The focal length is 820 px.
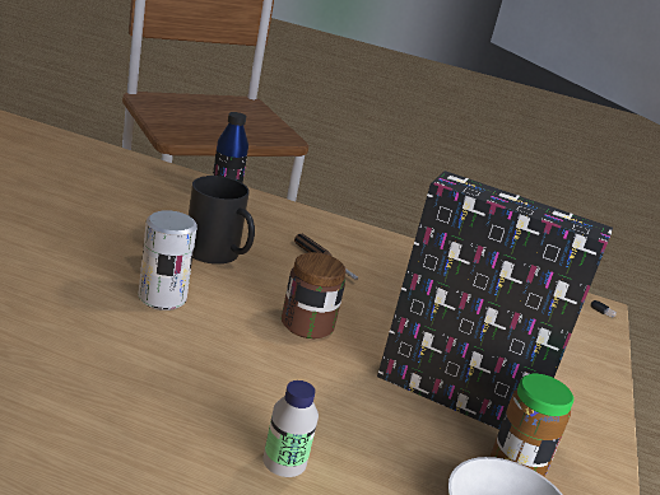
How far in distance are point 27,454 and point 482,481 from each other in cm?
48.1

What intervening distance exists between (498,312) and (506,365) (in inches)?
2.73

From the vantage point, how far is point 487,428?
1.01m

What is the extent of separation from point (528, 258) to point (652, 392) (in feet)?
5.42

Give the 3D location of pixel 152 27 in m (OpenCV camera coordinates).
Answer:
(-0.503, -0.624, 2.303)

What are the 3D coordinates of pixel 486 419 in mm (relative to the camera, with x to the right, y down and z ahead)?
(193, 212, 1014)

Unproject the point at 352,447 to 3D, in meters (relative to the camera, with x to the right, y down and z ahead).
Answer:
(0.025, 0.227, 0.928)

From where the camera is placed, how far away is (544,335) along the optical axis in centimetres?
94.5

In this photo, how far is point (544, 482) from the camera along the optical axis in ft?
2.93

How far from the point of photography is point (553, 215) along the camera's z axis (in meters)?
0.92

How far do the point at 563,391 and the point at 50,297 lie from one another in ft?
2.15

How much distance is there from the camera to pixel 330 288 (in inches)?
42.32

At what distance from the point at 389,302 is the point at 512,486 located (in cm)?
39.9

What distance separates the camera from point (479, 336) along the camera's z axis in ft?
3.21

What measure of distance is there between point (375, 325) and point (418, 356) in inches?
6.28

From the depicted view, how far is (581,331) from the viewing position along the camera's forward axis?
4.203ft

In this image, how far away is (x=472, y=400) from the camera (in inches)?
39.89

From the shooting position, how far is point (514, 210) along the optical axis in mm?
912
